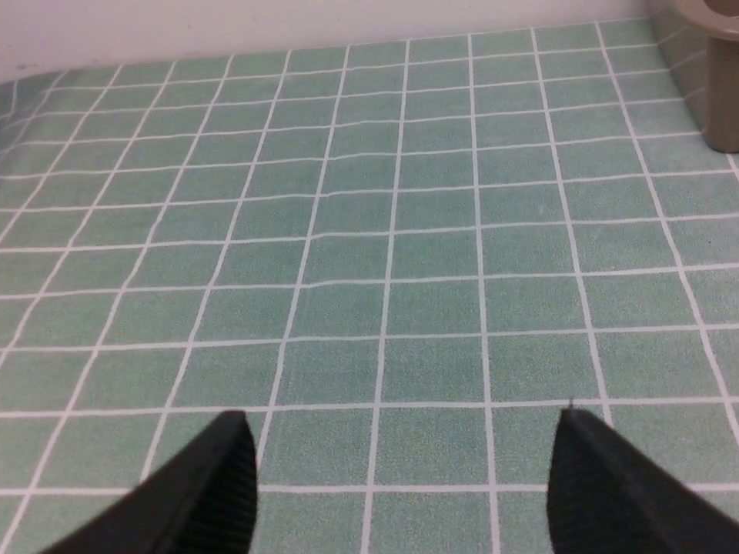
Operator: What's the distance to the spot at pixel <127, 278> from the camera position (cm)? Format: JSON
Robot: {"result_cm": 41.3}
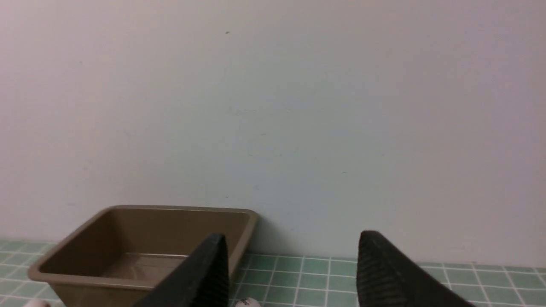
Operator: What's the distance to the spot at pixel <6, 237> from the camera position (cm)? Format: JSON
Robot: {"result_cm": 85.2}
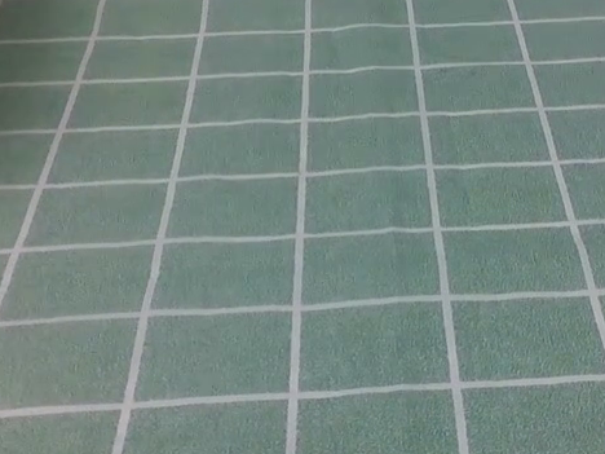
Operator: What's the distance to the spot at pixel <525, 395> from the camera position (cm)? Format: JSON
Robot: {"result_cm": 34.0}
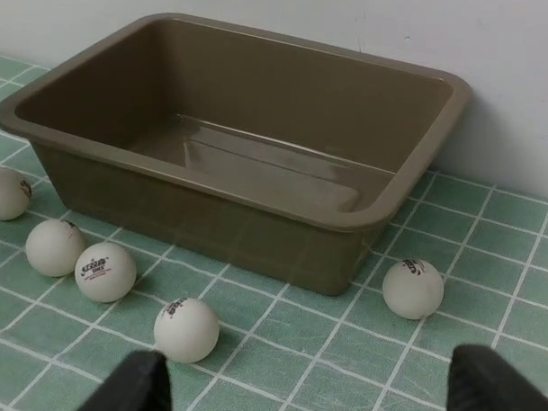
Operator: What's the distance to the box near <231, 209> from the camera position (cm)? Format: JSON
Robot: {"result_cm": 54.4}
